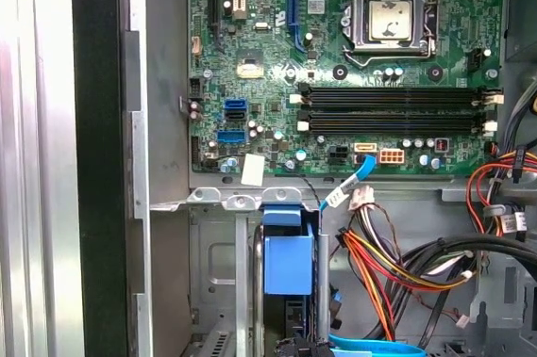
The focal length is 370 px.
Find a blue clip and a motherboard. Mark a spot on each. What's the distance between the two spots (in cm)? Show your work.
Blue clip: at (377, 356), depth ≈ 16.6 cm
Motherboard: at (316, 77), depth ≈ 29.8 cm
Offset in the image plane ≈ 17.3 cm
Depth offset = 29.8 - 16.6 = 13.2 cm
Straight-line distance = sqrt(offset in the image plane^2 + depth offset^2) = sqrt(17.3^2 + 13.2^2) = 21.8 cm
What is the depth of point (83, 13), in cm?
14.6
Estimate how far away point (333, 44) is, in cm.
29.6
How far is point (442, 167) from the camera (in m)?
0.30
